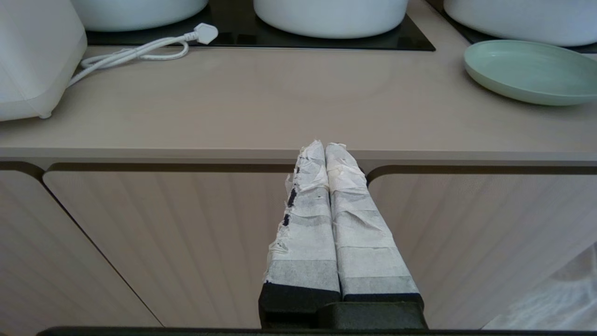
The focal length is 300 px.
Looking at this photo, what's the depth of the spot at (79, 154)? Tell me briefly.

From the lens, the spot at (79, 154) is about 36.2 cm away.

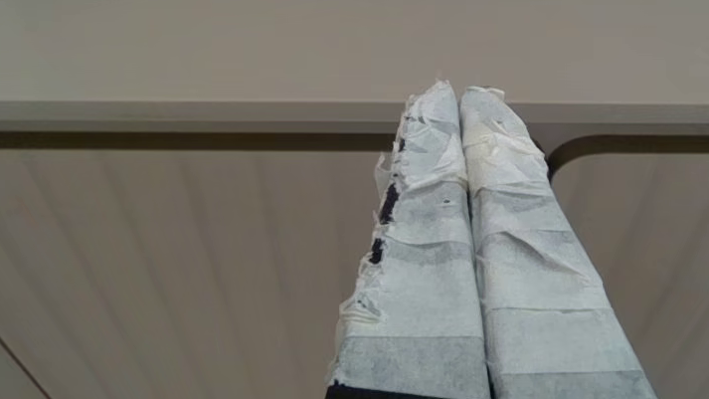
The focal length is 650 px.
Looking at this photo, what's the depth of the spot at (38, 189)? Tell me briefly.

From the lens, the spot at (38, 189) is about 42.7 cm away.

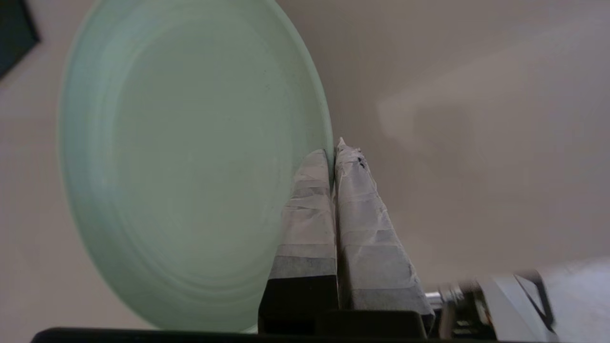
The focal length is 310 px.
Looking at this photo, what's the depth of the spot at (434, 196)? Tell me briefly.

From the lens, the spot at (434, 196) is about 16.1 cm away.

